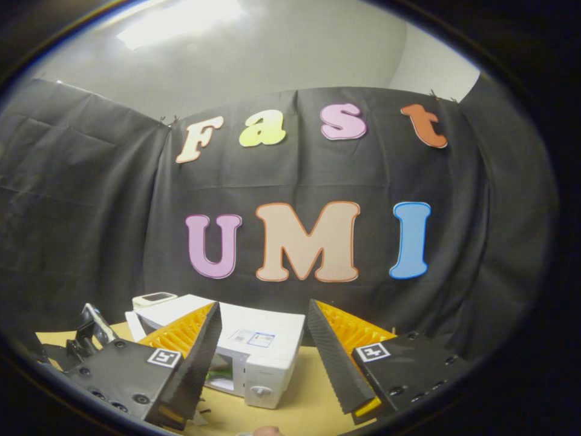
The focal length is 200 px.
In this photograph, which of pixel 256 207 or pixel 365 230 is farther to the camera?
pixel 256 207

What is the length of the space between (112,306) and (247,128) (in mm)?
1217

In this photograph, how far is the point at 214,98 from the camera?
2.845 ft

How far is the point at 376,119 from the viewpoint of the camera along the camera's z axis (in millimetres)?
629

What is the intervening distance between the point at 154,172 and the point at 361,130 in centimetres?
105.3

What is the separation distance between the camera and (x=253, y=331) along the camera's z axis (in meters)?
0.375

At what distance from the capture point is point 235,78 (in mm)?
734

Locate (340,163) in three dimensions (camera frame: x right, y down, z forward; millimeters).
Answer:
(183, -217, 651)

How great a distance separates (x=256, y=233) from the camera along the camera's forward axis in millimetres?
684

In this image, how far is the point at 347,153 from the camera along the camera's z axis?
65.0 centimetres

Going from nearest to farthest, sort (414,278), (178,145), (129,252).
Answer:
(414,278)
(129,252)
(178,145)

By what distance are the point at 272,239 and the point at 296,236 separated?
0.087 m

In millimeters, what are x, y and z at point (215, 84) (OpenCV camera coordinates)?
(-366, -839, 756)

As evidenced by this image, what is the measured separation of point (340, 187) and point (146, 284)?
3.584 feet

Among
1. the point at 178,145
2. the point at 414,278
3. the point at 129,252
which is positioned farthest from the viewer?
the point at 178,145

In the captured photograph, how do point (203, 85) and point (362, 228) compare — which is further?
point (203, 85)

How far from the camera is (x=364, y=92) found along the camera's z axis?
2.143 ft

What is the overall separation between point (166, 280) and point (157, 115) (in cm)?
116.9

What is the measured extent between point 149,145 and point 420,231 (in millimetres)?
1369

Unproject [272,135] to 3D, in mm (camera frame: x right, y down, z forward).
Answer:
(-65, -385, 726)

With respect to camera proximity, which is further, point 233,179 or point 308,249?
point 233,179

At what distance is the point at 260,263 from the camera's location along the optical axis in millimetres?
667

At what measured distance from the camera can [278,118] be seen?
731 millimetres
